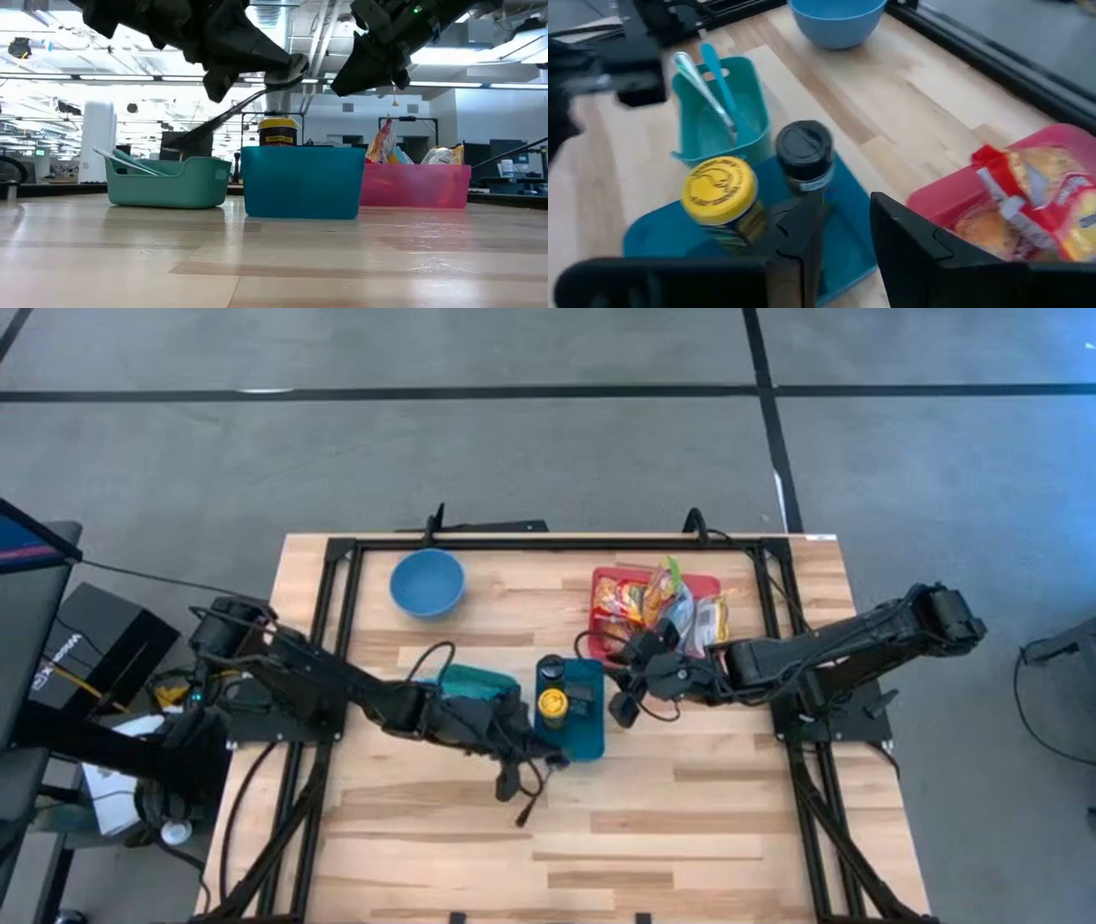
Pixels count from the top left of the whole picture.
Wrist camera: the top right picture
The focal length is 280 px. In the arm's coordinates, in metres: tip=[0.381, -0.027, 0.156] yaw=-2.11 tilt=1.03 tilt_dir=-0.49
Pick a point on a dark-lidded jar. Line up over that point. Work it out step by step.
Dark-lidded jar: at (804, 149)
Where the gripper would land: (847, 295)
Error right in the image ≈ -0.029 m
Error up in the image ≈ 0.075 m
Image right, in the arm's axes = (cos(yaw), sin(yaw)) = (cos(-2.11), sin(-2.11)) = (-0.513, -0.858)
Image up, in the arm's axes = (-sin(yaw), cos(yaw)) = (0.858, -0.513)
Move = error right × image right + error up × image up = -0.029 × (-0.513, -0.858) + 0.075 × (0.858, -0.513) = (0.079, -0.014) m
New position = tip + move = (0.381, -0.027) + (0.079, -0.014) = (0.460, -0.041) m
Length of the move = √(0.079² + (-0.014)²) = 0.080 m
Lined up to begin with (within 0.02 m)? 0.080 ≥ 0.02, so no
